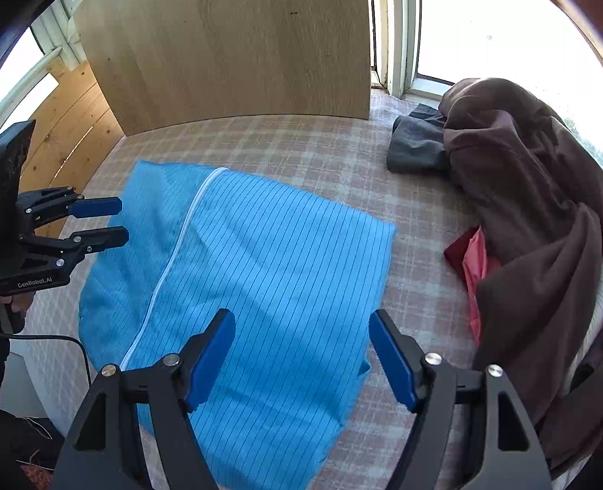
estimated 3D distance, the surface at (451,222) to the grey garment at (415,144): 8.6 cm
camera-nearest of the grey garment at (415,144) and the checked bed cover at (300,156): the grey garment
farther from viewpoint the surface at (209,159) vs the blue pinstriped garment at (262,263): the surface at (209,159)
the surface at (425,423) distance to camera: 4.2 cm
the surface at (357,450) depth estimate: 12.4 cm
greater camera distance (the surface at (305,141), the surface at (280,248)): the surface at (305,141)
